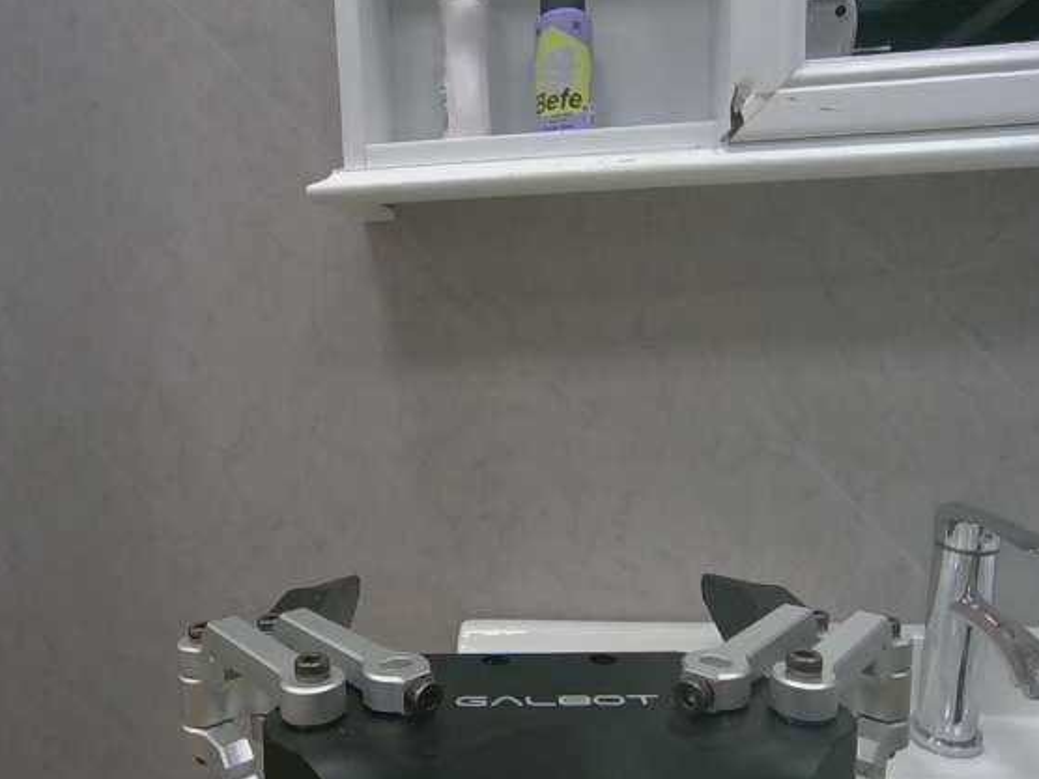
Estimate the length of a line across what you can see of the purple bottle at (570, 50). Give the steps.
Physical size ≈ 4.0 cm
Endpoints: (537, 50), (591, 50)
Size in pixels = 591 − 537 = 54 px
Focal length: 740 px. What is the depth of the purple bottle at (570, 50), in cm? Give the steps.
Depth = focal length × physical size ÷ size in pixels = 740 × 4.0 ÷ 54 = 54.8 cm
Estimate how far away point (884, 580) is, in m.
0.633
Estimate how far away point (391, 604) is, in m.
0.699
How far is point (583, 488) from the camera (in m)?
0.657
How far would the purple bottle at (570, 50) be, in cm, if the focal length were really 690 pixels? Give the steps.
Depth = focal length × physical size ÷ size in pixels = 690 × 4.0 ÷ 54 = 51.1 cm
